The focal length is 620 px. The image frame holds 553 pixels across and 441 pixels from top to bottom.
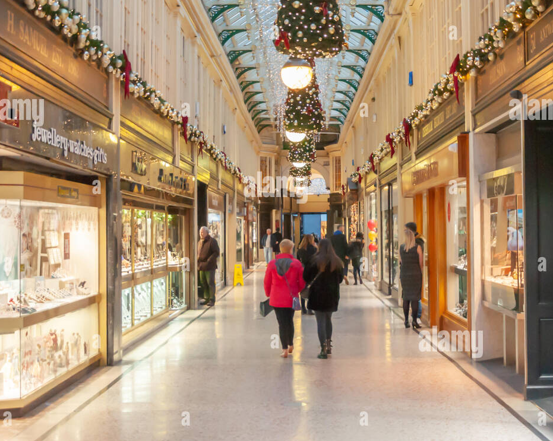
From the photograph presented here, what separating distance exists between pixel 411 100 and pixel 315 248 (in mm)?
3394

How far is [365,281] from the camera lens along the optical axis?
64.2 ft

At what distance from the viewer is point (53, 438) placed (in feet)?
14.8

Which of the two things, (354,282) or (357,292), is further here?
(354,282)

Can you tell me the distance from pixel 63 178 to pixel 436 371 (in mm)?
4462

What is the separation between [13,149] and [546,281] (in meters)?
4.56

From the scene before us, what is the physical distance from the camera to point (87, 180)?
6.98 m

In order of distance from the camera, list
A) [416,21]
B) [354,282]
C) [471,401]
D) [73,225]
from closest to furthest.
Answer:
[471,401] → [73,225] → [416,21] → [354,282]

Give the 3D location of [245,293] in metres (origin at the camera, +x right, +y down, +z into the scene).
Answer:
(-0.79, 1.82, 15.55)

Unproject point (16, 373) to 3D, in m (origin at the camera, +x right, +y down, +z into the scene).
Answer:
(-2.14, 1.26, 5.13)

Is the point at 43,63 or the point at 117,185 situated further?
the point at 117,185

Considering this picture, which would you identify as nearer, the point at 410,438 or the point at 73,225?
the point at 410,438

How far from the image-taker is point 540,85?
17.2ft

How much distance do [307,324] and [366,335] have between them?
179 cm

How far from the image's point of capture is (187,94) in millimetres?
12501

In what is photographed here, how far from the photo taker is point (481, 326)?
7.32m

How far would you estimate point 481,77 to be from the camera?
23.2 ft

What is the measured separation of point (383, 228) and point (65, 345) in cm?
1150

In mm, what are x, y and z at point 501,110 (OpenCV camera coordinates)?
(2280, -1119, 6299)

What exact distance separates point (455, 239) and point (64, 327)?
5.77 meters

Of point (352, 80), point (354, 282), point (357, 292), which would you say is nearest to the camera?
point (357, 292)

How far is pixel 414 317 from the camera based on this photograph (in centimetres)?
978

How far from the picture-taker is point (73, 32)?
5.62 m
